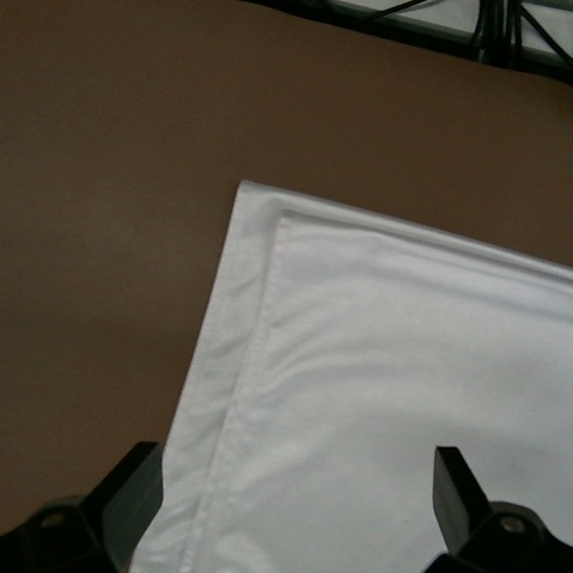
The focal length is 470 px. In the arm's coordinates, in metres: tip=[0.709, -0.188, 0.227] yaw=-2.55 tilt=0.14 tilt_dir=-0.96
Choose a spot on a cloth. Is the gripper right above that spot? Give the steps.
Cloth: at (367, 340)
Where the gripper would land: (317, 380)
Gap right in the picture ≈ 0.043 m
Gap up in the picture ≈ 0.033 m
Picture right, in the arm's axes = (cos(yaw), sin(yaw)) = (cos(-2.55), sin(-2.55)) = (-0.830, -0.558)
Picture up, in the arm's axes = (-sin(yaw), cos(yaw)) = (0.558, -0.830)
Move = gap right · picture right + gap up · picture up = 0.043 · (-0.830, -0.558) + 0.033 · (0.558, -0.830) = (-0.017, -0.051) m
New position = tip + move = (0.709, -0.188) + (-0.017, -0.051) = (0.692, -0.239) m
Distance to move = √((-0.017)² + (-0.051)²) = 0.054 m
Lined up (within 0.02 m)? 0.054 ≥ 0.02, so no
